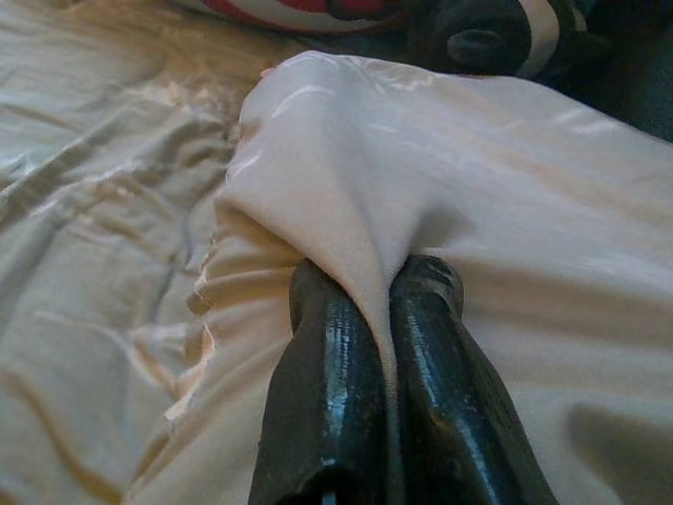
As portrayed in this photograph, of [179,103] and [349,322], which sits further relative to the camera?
[179,103]

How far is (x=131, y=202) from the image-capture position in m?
0.420

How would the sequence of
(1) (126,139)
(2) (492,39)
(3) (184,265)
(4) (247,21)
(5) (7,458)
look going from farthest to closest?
(4) (247,21) > (2) (492,39) > (1) (126,139) > (3) (184,265) > (5) (7,458)

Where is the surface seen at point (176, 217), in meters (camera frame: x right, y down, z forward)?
(-0.164, -0.035, 0.428)

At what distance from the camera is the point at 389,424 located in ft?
0.195

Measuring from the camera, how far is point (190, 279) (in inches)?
15.27

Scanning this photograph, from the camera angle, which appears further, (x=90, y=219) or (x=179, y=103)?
(x=179, y=103)

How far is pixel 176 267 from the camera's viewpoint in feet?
1.287

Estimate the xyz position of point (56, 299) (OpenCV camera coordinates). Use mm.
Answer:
(-231, 39, 344)

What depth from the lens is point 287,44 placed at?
0.634 metres

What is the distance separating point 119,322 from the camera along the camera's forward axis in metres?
0.346

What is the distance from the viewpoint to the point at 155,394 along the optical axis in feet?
1.046

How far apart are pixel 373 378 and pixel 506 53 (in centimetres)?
58.6

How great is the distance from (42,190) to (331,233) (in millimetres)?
421

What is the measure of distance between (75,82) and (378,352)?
592 millimetres

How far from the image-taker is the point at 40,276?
35.3cm

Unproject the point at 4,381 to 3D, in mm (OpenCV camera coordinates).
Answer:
(-238, 93, 300)

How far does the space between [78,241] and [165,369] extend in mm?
151

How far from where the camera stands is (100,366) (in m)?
0.322

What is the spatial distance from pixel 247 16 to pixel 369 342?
2.178ft

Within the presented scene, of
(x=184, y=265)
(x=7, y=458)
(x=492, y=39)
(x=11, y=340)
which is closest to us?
(x=7, y=458)

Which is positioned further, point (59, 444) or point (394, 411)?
point (59, 444)
